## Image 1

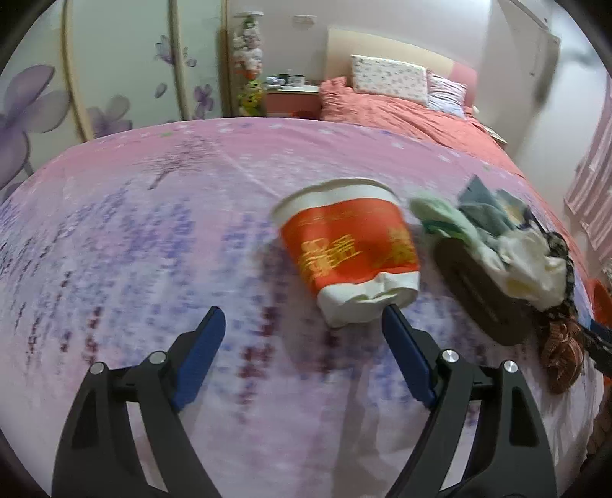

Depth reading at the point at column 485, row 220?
18 centimetres
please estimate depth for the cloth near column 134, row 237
17 centimetres
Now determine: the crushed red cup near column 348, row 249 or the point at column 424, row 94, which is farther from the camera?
the point at column 424, row 94
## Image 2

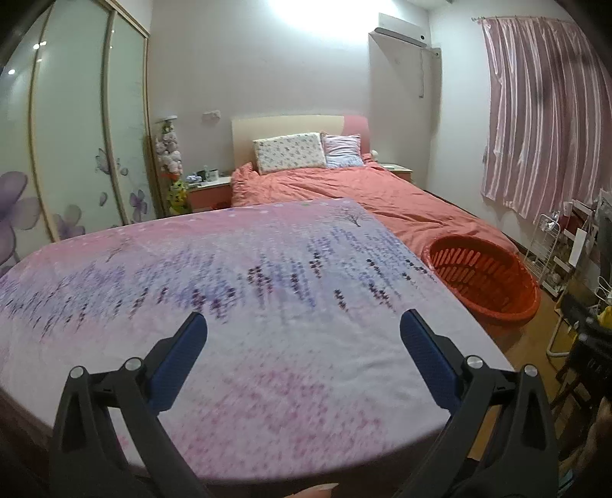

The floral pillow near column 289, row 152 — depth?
211 centimetres
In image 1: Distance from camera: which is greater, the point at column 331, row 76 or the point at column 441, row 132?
the point at column 331, row 76
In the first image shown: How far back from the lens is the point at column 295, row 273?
16 centimetres
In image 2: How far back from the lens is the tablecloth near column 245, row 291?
31 centimetres
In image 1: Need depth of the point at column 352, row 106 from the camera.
118 centimetres
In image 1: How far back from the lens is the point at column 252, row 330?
13 centimetres
